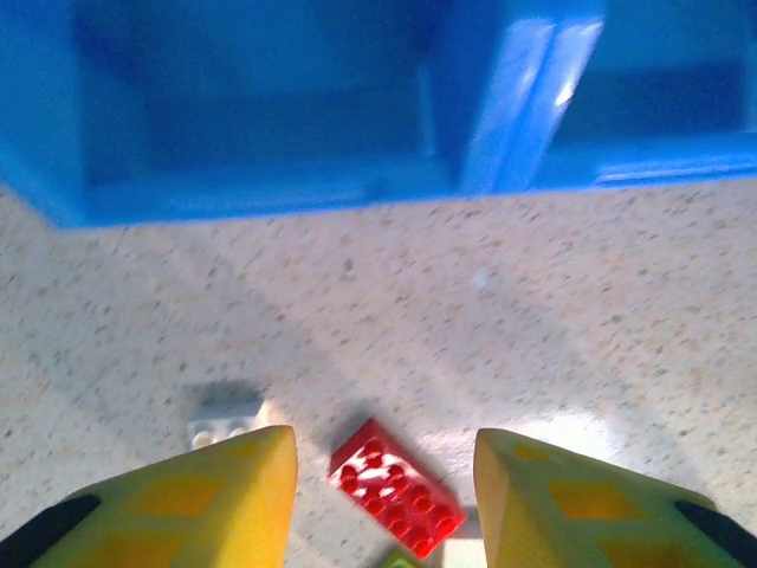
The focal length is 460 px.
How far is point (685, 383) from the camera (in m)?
0.236
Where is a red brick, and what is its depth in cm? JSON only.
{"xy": [395, 489], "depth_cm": 21.4}
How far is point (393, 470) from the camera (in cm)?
21.3
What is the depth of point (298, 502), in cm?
23.5
